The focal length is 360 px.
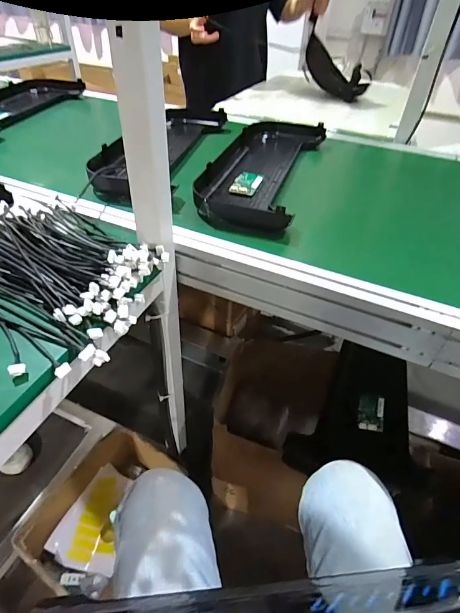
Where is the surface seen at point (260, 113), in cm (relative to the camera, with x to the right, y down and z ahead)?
(9.5, -59.2, 111.8)

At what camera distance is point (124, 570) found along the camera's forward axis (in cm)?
44.7

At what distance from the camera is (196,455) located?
135.7 cm

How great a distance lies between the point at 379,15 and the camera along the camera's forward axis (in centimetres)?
219.3

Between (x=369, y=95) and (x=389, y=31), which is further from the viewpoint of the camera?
(x=389, y=31)

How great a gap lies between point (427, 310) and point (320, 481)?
29.7 cm

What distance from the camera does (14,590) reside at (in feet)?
2.857

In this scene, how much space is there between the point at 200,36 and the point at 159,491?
1248mm

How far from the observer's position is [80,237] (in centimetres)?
55.1

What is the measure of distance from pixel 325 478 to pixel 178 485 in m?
0.219

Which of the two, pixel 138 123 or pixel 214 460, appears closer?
pixel 138 123

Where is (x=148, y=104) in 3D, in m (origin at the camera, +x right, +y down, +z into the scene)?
(-0.090, -0.222, 0.400)

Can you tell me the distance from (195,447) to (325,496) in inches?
35.98

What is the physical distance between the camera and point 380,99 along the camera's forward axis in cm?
120.5

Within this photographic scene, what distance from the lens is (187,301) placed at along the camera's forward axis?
4.240 ft

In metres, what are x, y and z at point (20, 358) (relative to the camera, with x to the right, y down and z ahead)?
(-0.226, 0.056, 0.393)

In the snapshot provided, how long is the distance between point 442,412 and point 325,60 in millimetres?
1334

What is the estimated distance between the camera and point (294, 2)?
4.053 feet

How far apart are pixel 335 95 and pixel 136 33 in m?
1.104

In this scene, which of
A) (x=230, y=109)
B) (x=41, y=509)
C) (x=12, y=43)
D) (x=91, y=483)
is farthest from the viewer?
(x=12, y=43)

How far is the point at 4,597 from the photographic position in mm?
860

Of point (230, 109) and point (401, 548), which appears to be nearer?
point (401, 548)

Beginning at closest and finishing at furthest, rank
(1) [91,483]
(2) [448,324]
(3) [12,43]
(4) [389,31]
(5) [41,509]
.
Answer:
1. (2) [448,324]
2. (5) [41,509]
3. (1) [91,483]
4. (3) [12,43]
5. (4) [389,31]
